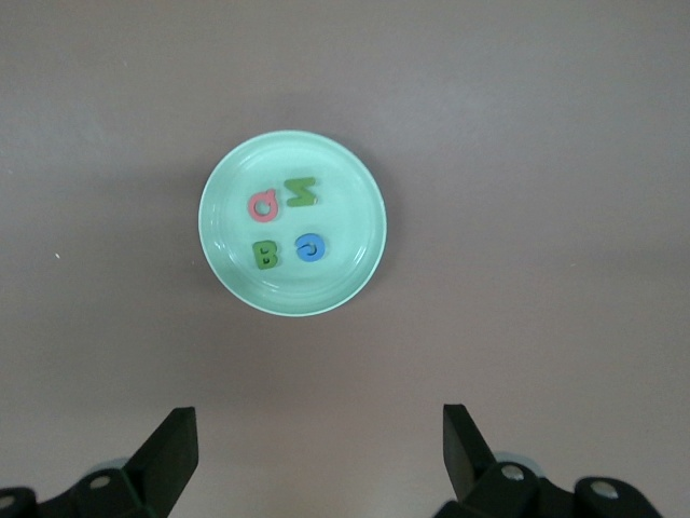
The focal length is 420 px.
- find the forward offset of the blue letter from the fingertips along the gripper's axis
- 30.4 centimeters.
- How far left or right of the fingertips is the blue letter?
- 2.7 centimeters left.
